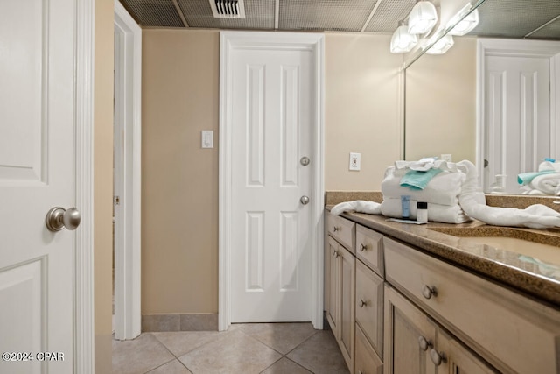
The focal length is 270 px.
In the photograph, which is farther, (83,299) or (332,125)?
(332,125)

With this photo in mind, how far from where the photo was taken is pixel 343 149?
1959 millimetres

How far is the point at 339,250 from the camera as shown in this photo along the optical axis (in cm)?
154

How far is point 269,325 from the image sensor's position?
6.31ft

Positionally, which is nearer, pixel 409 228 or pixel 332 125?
pixel 409 228

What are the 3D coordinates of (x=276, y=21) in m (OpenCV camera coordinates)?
(-0.02, -1.13, 1.82)

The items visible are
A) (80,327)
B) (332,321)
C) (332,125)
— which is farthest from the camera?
(332,125)

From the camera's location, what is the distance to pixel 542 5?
39.4 inches

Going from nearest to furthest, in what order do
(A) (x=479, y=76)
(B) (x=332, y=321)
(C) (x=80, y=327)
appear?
(C) (x=80, y=327) → (A) (x=479, y=76) → (B) (x=332, y=321)

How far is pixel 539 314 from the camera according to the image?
0.38 m

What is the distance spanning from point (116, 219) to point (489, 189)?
2.14m

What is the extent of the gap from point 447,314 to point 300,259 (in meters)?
1.41

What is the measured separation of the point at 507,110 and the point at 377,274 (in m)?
0.93

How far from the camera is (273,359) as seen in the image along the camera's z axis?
155 cm

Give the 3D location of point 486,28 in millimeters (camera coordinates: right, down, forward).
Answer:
(963, -737, 1240)

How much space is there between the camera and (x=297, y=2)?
5.37 feet

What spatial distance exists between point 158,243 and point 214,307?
1.99 feet

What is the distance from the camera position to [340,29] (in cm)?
191

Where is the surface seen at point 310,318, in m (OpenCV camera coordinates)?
(0.22, 0.96, 1.95)

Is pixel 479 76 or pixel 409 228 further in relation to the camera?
pixel 479 76

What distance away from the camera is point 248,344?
1.69 meters

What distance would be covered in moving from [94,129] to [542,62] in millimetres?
1695

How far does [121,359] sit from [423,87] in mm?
2501
